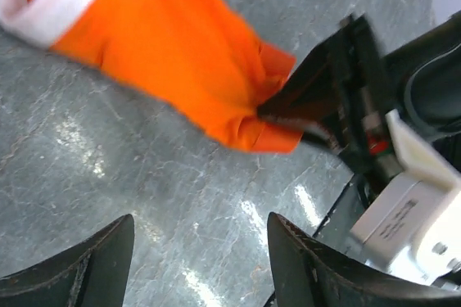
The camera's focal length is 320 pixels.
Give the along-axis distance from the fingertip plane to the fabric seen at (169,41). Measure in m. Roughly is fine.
0.12 m
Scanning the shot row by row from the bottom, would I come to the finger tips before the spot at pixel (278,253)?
no
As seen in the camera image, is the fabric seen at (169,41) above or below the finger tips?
above
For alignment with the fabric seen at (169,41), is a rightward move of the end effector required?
no
